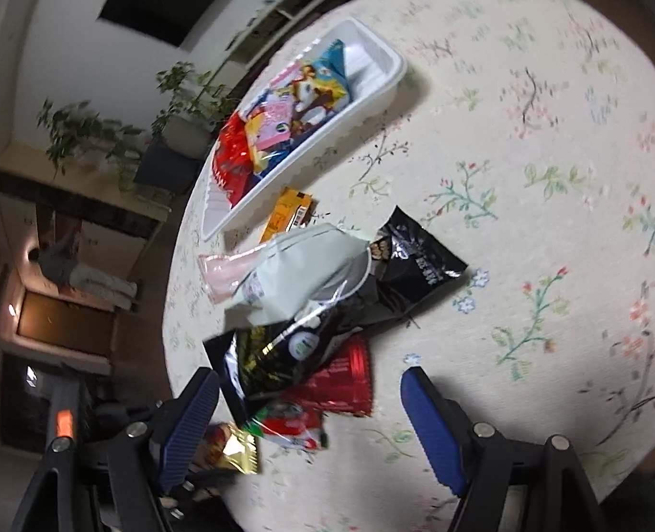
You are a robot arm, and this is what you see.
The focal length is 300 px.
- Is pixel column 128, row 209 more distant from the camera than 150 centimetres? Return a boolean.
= True
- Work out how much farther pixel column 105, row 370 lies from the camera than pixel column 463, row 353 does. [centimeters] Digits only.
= 304.6
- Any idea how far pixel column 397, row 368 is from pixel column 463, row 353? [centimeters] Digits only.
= 3.7
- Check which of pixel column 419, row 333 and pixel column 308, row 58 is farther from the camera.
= pixel column 308, row 58
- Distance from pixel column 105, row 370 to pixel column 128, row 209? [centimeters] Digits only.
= 249.9
